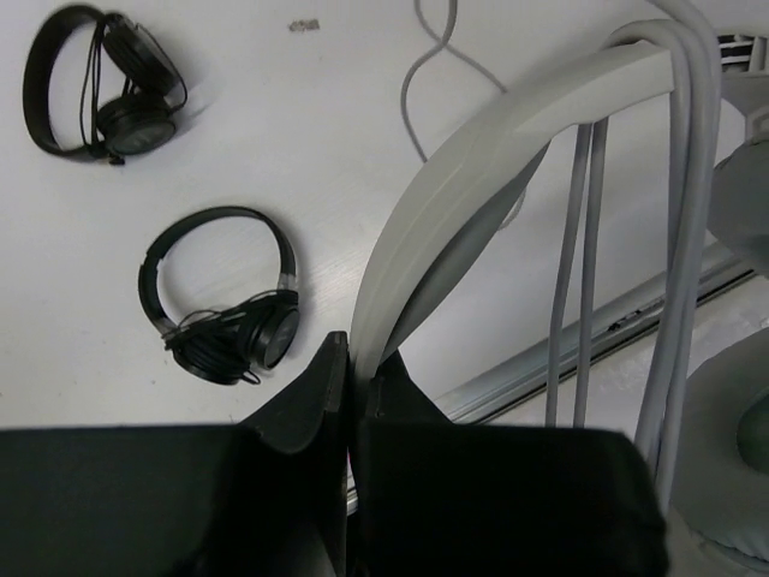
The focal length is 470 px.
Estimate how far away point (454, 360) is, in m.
0.467
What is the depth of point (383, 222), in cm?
46.6
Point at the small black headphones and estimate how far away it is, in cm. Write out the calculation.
Location: (218, 348)
Edges: (213, 208), (223, 384)
Apparent size = √((223 − 213)² + (384 − 208)²) = 176 px
Real size ≈ 17.2 cm
Distance = focal length × real size / apparent size = 470 × 17.2 / 176 = 45.9 cm
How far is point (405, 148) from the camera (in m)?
0.461
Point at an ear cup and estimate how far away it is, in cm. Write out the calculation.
Location: (135, 123)
Edges: (105, 136), (169, 110)
Apparent size = √((169 − 105)² + (136 − 110)²) = 69 px
Real size ≈ 6.3 cm
Distance = focal length × real size / apparent size = 470 × 6.3 / 69 = 42.9 cm
